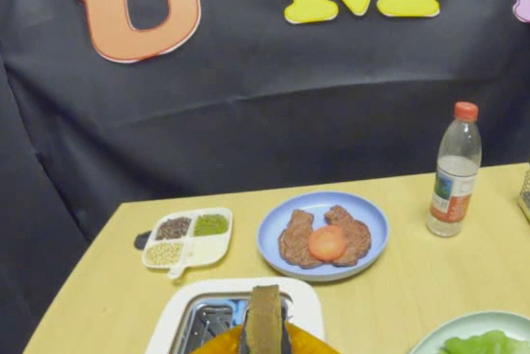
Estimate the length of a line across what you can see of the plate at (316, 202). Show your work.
Real size ~ 20.8 cm
Opposite edges: (258, 236), (388, 236)
Size in the image = 388 - 258 = 130 px
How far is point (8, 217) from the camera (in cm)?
57.9
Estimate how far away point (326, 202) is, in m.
0.56
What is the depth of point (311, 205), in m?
0.56
